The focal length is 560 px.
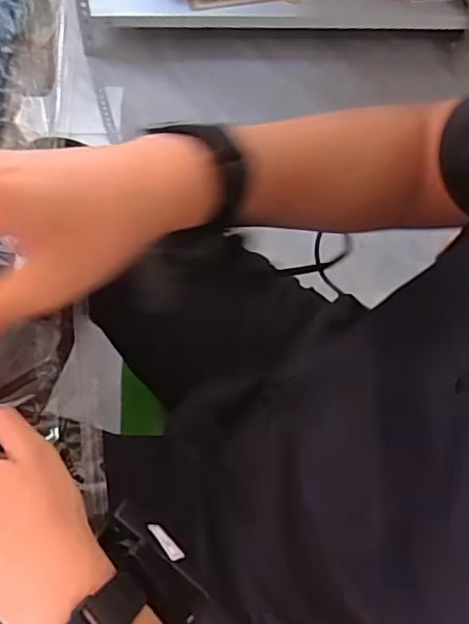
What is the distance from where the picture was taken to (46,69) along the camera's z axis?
1.573ft

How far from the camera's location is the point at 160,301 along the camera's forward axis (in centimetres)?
29.4

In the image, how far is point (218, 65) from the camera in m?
1.322

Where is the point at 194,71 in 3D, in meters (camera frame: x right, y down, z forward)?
(-0.108, -0.577, 1.292)

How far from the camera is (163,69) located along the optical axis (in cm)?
128.8

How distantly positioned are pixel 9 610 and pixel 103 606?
5.4 centimetres

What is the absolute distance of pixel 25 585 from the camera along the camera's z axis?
0.296 meters

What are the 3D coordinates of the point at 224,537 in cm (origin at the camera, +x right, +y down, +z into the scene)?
(-1.5, 19.2, 50.3)

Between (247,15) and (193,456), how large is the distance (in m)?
1.137

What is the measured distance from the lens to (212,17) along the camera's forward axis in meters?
1.287

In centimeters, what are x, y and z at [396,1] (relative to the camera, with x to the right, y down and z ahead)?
(36.6, -74.3, 133.9)

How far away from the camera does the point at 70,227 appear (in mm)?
231

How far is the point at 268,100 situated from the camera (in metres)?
1.374

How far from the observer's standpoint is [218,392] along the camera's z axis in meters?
0.550
